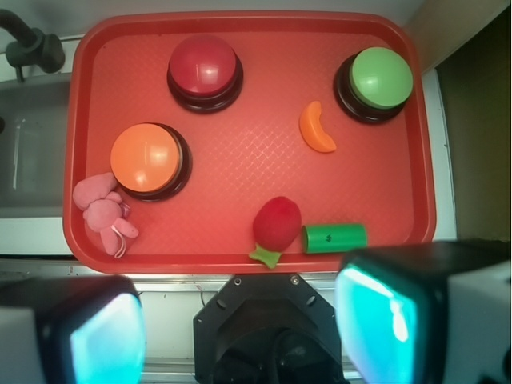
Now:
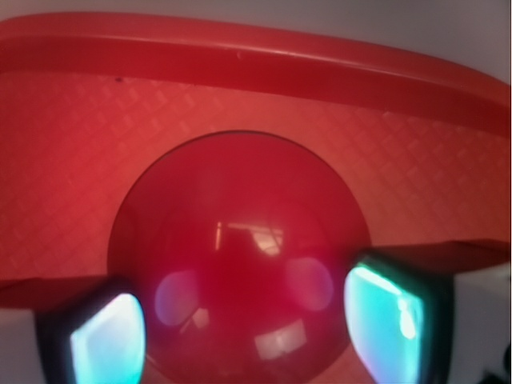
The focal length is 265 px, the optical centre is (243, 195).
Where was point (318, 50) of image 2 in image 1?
[221, 14]
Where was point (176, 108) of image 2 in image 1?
[179, 40]
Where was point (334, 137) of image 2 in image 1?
[232, 41]
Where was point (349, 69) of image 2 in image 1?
[231, 18]
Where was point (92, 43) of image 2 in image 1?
[151, 23]
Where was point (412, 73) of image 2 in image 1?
[252, 16]
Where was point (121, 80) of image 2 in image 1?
[160, 34]
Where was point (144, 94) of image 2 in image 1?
[168, 38]
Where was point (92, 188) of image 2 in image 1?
[156, 67]
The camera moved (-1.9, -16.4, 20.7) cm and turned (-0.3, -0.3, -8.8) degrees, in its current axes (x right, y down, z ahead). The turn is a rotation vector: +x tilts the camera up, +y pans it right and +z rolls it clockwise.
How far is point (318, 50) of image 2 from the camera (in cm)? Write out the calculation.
In image 1: (221, 14)
Lens distortion: too large to triangulate
Depth by eye ≈ 9.5 cm
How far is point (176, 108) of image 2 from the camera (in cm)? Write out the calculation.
In image 1: (179, 40)
Lens distortion: too large to triangulate
Depth by eye ≈ 10.3 cm
